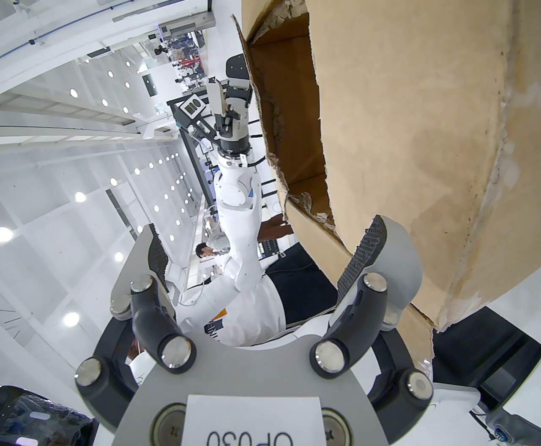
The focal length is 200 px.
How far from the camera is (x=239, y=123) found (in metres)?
0.375

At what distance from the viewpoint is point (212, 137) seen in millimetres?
423

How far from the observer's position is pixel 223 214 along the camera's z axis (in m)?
0.506

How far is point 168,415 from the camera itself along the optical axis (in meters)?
0.052
